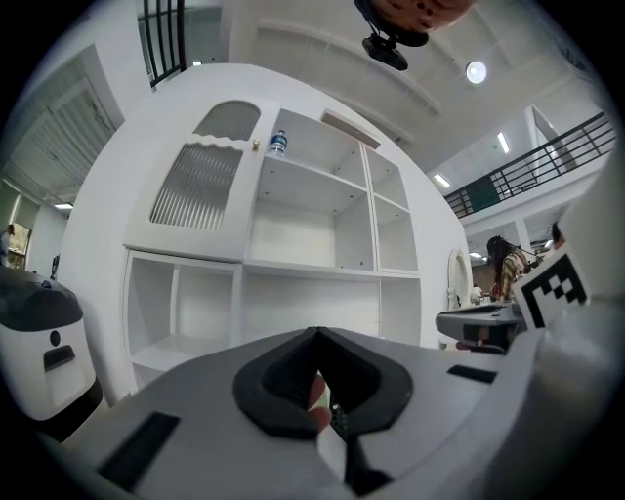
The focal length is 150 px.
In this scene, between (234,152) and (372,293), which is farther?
(372,293)

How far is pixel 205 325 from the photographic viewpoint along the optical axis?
41.8 centimetres

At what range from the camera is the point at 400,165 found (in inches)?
47.14

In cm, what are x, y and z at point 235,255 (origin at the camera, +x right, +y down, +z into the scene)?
(-16.6, 0.8, 28.8)

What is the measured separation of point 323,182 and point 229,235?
36.3 centimetres

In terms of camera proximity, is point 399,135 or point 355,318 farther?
point 399,135

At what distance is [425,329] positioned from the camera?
2.756 feet

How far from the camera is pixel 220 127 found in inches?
12.86

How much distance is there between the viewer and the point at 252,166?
0.342 metres

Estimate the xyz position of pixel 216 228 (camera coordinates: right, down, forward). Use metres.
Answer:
(-0.213, -0.051, 0.283)

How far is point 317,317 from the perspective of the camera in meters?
0.605

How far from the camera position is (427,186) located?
135.2cm

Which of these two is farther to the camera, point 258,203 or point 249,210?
point 258,203

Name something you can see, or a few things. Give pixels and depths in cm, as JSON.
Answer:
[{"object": "small bottle", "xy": [278, 144], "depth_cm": 46.7}]

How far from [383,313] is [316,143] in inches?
37.67

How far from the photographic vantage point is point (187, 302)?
41.2cm

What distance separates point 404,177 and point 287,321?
148.3cm

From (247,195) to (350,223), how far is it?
0.427 metres
